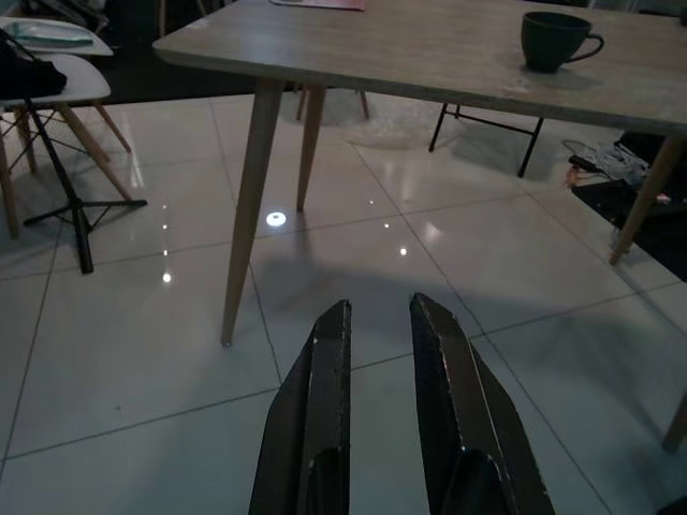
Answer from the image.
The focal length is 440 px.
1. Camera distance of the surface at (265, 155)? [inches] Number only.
29.9
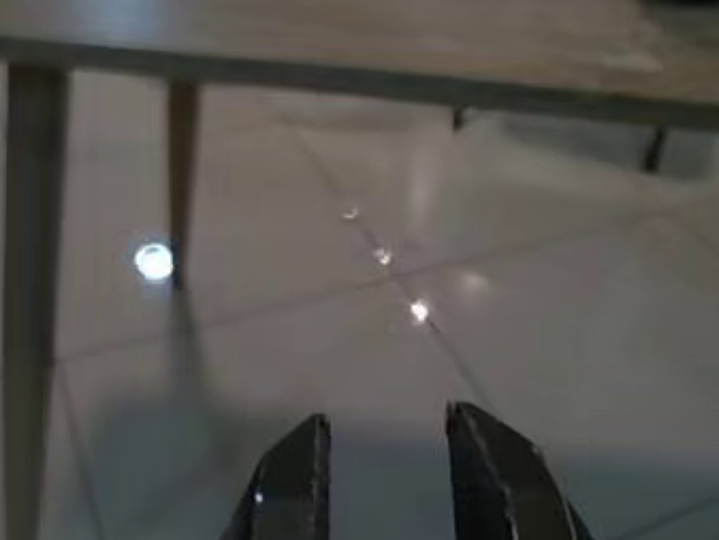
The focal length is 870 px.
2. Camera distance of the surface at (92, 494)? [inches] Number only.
38.3
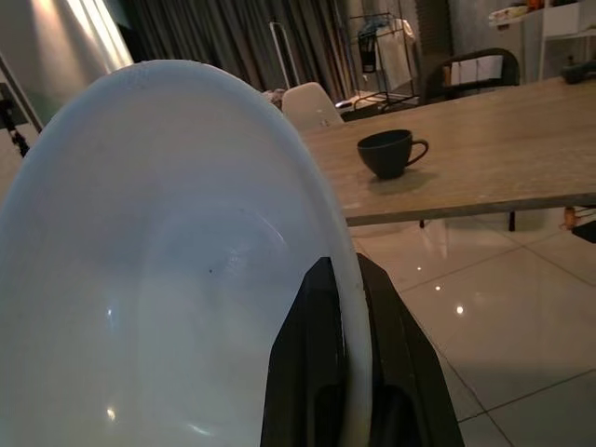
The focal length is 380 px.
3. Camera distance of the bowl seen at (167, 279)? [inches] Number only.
5.6
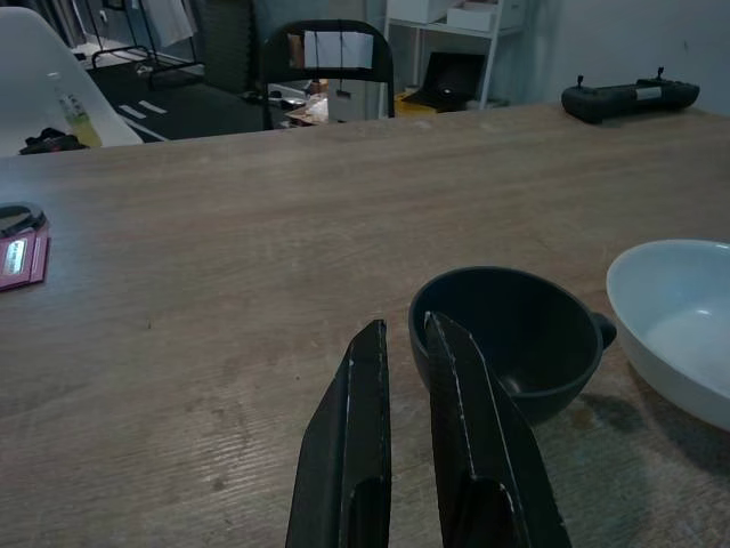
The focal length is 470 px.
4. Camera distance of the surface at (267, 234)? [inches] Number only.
16.5
